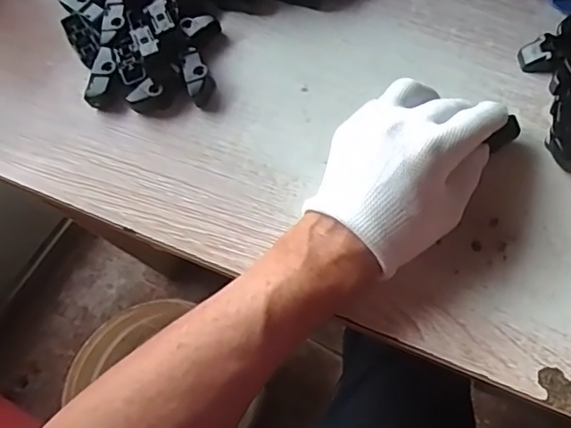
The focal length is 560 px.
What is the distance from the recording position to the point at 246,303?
0.33 m

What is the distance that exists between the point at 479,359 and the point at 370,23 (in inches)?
10.57

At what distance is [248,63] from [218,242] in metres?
0.14

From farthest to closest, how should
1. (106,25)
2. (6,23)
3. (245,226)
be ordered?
(6,23) > (106,25) > (245,226)

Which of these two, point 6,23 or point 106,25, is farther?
point 6,23

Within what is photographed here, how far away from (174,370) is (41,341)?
96.0cm

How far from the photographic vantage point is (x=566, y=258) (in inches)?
13.64

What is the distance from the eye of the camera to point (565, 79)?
14.40 inches

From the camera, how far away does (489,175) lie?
1.225ft

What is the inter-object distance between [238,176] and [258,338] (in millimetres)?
130

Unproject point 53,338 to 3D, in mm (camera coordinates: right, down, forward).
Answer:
(-428, 230, 1193)

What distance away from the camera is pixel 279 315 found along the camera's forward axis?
1.070 feet

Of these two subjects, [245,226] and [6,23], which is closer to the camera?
[245,226]

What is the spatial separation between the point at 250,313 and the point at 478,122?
0.18 m

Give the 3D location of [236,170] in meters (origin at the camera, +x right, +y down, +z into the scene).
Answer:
(-0.032, -0.033, 0.415)

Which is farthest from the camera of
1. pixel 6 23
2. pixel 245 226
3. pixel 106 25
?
pixel 6 23

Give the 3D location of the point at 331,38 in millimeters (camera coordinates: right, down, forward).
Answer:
(39, -142, 437)

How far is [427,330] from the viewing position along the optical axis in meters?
0.35

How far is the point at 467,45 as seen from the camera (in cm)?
41.4

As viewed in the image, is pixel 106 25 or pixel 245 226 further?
pixel 106 25

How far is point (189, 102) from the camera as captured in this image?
435 mm

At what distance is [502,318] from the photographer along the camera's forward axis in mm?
342

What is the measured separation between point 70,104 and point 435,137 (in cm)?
28.9
